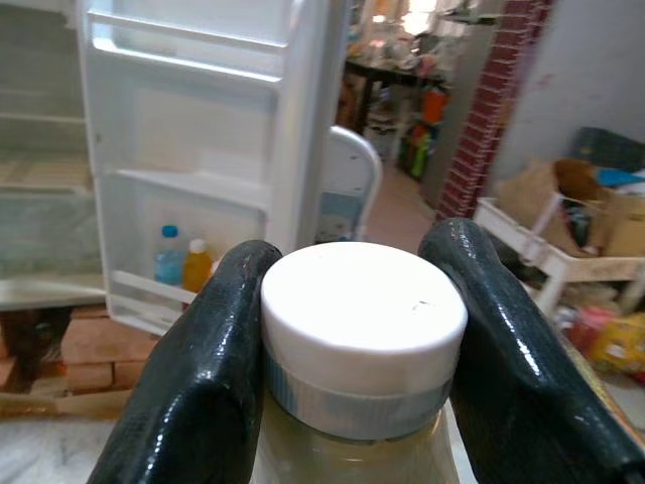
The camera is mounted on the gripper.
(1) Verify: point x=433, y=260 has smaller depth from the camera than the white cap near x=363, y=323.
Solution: No.
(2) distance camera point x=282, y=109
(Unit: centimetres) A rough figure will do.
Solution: 61cm.
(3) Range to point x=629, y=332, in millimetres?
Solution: 1229mm.
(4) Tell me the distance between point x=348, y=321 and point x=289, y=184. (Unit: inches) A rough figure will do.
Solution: 24in.
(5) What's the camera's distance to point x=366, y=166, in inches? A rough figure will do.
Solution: 33in.
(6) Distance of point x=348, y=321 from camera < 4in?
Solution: Yes.
